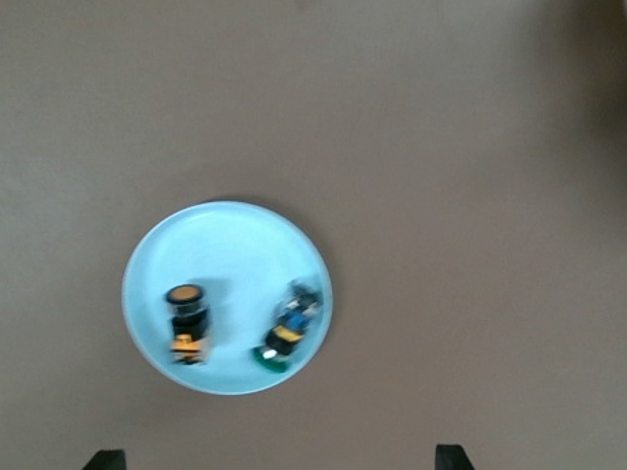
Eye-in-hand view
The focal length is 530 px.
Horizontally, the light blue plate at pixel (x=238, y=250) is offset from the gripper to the left.
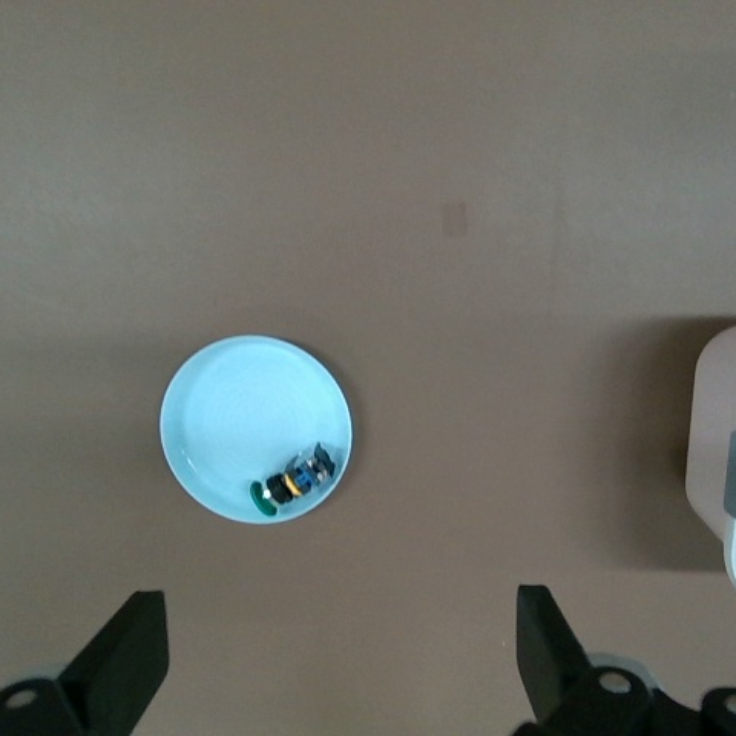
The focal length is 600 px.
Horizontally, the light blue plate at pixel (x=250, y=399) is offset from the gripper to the left.
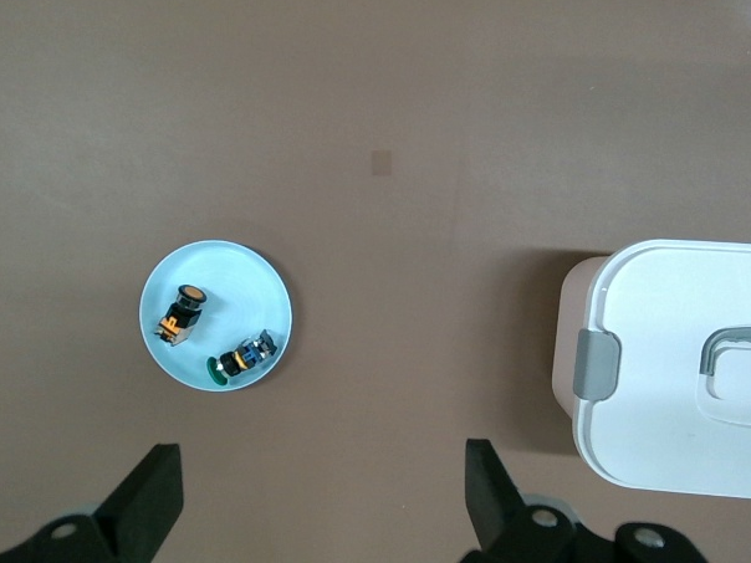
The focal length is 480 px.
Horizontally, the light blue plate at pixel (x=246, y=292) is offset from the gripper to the left.
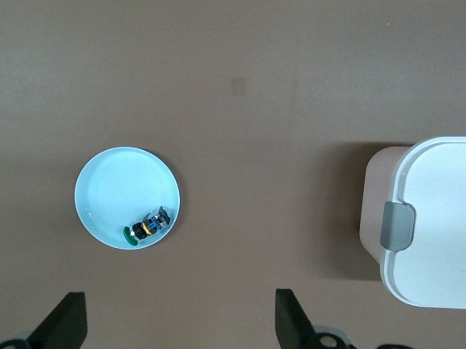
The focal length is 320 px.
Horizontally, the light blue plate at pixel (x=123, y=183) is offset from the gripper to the left.
